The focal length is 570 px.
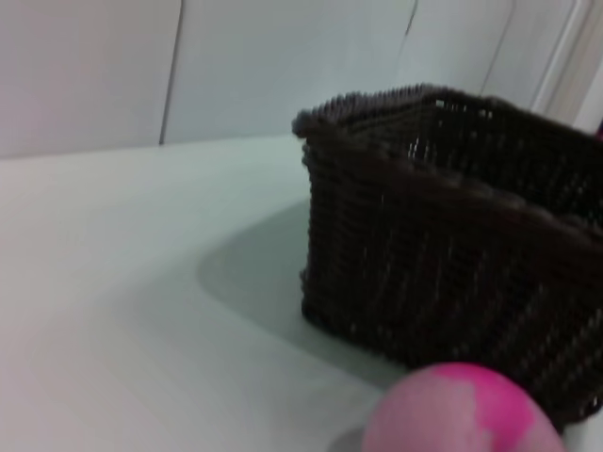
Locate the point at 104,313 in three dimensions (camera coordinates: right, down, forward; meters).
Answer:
(-0.084, 0.037, 0.254)

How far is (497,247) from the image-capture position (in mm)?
218

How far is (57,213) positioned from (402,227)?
0.653 ft

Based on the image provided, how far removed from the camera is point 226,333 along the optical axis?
26.3 centimetres

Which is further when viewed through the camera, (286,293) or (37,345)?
(286,293)

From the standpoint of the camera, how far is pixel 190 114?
0.484m

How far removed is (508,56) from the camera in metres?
1.092

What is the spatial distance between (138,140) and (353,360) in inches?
10.57

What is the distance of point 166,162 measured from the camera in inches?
17.31

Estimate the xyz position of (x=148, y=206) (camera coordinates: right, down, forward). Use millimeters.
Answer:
(-93, -14, 363)

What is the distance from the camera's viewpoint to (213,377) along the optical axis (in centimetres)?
23.5

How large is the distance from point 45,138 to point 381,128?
0.222 m

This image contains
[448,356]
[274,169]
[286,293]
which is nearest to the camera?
[448,356]

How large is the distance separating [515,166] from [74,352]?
1.200ft

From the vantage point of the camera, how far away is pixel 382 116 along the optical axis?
0.347 metres

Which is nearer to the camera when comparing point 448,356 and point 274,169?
point 448,356

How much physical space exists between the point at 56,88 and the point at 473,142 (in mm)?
313

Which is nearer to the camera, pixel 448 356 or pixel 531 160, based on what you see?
pixel 448 356

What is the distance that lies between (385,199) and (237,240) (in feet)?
0.473

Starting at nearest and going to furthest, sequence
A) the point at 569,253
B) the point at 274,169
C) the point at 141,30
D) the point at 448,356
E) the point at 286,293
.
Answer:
1. the point at 569,253
2. the point at 448,356
3. the point at 286,293
4. the point at 141,30
5. the point at 274,169

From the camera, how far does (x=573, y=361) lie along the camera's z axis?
0.231m

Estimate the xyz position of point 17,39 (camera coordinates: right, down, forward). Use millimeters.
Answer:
(-164, -112, 343)

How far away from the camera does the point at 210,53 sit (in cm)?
47.1
